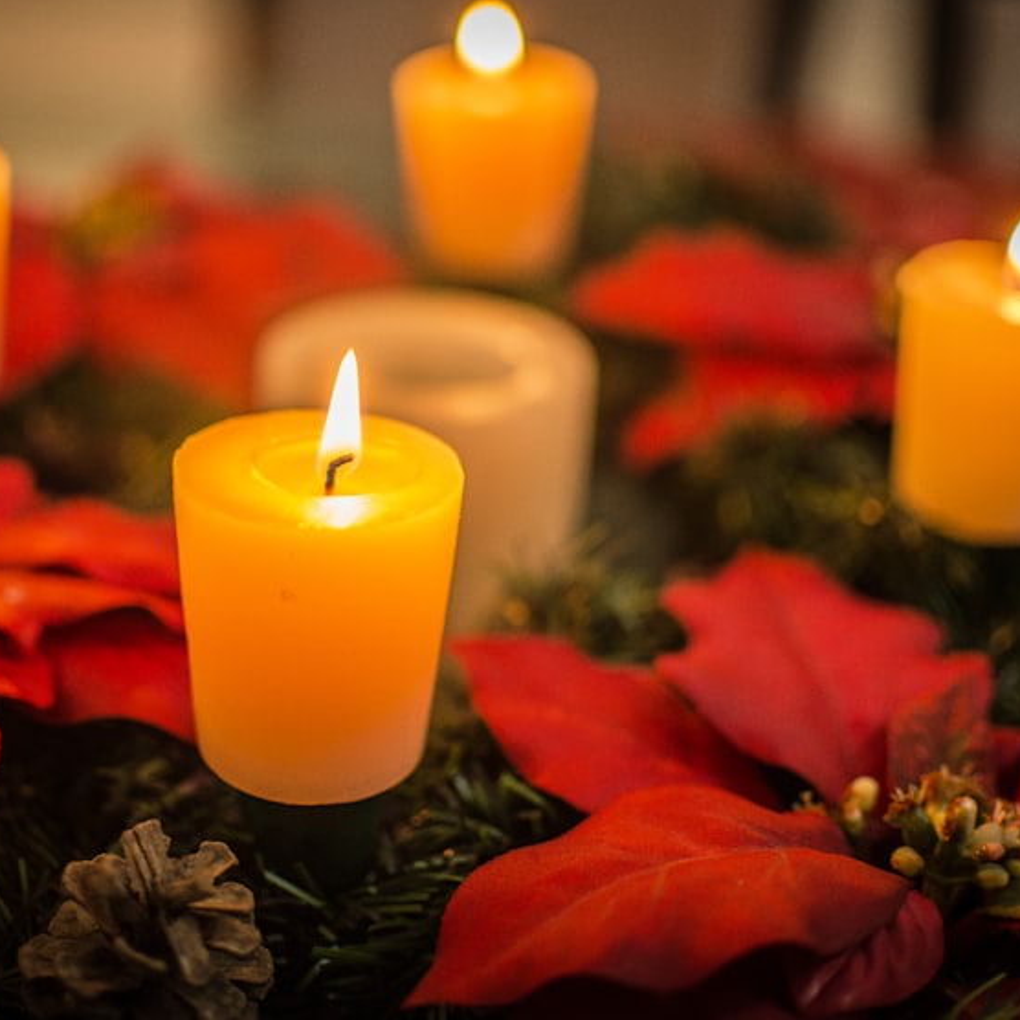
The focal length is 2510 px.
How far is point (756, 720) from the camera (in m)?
0.412
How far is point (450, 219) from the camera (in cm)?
58.9
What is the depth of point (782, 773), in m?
0.414
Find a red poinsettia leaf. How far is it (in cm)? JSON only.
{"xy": [663, 901], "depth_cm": 35.9}
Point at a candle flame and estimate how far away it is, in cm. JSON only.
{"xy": [342, 426], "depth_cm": 39.4}
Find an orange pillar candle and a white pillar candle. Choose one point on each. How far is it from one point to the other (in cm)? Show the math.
Orange pillar candle: at (316, 595), depth ≈ 37.7 cm
White pillar candle: at (466, 404), depth ≈ 48.4 cm
Gap in the image plane ≈ 4.1 cm
Depth gap = 48.4 - 37.7 = 10.7 cm
Total distance = √(gap in the image plane² + depth gap²) = √(4.1² + 10.7²) = 11.5 cm
